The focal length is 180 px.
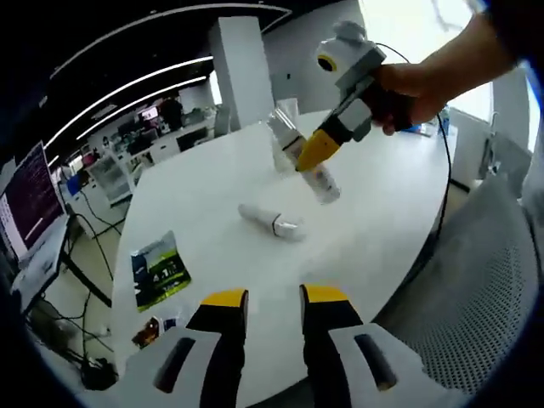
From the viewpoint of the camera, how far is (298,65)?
100.55 inches

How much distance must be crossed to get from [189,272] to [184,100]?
5895 millimetres

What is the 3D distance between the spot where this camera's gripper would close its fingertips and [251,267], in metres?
0.13

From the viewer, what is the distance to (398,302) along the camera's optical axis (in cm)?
15.7

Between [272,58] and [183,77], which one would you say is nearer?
[272,58]

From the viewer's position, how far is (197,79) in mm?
4229

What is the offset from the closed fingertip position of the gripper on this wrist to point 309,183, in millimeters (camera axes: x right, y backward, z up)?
(41, -70, 73)

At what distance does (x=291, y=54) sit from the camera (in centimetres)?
249.7

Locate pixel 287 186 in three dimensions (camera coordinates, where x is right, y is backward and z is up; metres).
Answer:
(0.029, -0.416, 0.040)

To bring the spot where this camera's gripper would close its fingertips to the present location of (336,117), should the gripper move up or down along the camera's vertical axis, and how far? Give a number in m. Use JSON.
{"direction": "up", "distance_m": 0.132}

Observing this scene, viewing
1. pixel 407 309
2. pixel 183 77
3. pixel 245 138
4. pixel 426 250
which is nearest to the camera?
pixel 407 309

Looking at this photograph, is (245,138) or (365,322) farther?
(245,138)

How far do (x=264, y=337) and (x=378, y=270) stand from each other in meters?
0.17

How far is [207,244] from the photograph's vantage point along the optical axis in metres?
0.30

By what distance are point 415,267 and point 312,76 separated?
3279mm

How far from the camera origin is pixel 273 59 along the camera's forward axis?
2.85m

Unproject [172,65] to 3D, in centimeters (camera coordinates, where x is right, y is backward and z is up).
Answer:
(-269.5, -310.1, 366.5)

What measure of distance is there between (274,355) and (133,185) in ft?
6.33

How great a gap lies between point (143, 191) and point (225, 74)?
2718mm

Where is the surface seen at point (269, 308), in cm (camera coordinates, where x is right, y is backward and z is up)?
(-0.6, -19.1, -12.7)

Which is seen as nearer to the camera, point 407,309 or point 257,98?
point 407,309

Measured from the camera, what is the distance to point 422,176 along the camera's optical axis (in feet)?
1.19

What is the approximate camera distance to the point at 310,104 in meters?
2.87

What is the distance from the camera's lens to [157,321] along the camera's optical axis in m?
0.17

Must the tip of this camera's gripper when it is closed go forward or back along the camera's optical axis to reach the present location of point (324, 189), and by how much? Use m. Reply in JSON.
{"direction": "forward", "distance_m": 0.068}

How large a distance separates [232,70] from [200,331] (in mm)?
3134

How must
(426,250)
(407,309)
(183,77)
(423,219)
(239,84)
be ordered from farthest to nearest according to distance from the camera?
1. (183,77)
2. (239,84)
3. (423,219)
4. (426,250)
5. (407,309)
